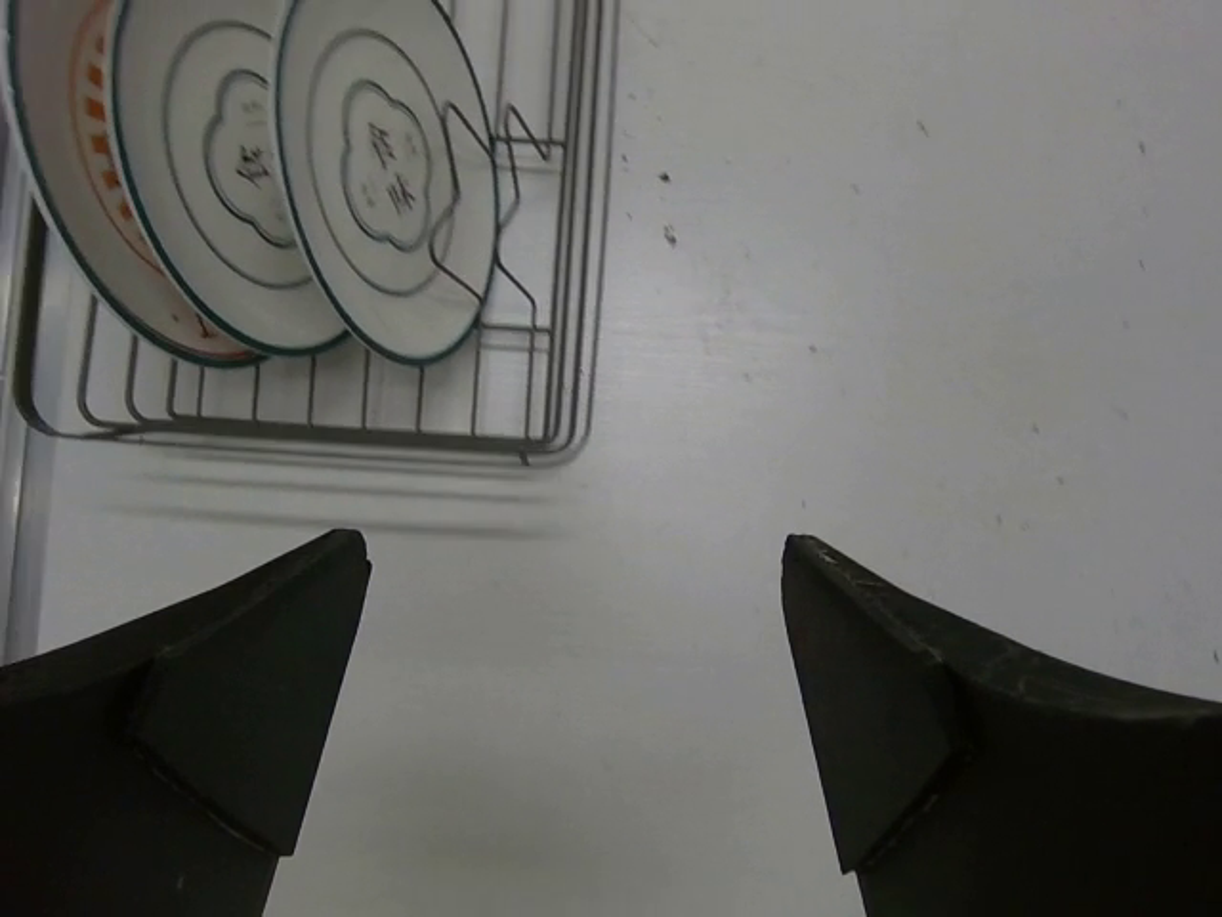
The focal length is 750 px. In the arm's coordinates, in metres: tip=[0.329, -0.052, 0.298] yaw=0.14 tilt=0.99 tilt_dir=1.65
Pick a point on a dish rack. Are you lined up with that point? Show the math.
Dish rack: pixel (566, 287)
Spot straight below the gripper: (546, 546)
Offset right in the image ≈ 0.010 m
Offset up in the image ≈ 0.152 m
Image right, in the arm's axes = (cos(yaw), sin(yaw)) = (cos(0.14), sin(0.14)) = (0.990, 0.140)
Image up, in the arm's axes = (-sin(yaw), cos(yaw)) = (-0.140, 0.990)
Move = offset right × image right + offset up × image up = 0.010 × (0.990, 0.140) + 0.152 × (-0.140, 0.990) = (-0.011, 0.152) m
Goal = tip + move = (0.329, -0.052) + (-0.011, 0.152) = (0.318, 0.100) m
Distance to move = √((-0.011)² + 0.152²) = 0.152 m
Lined up (within 0.02 m)? 0.152 ≥ 0.02, so no
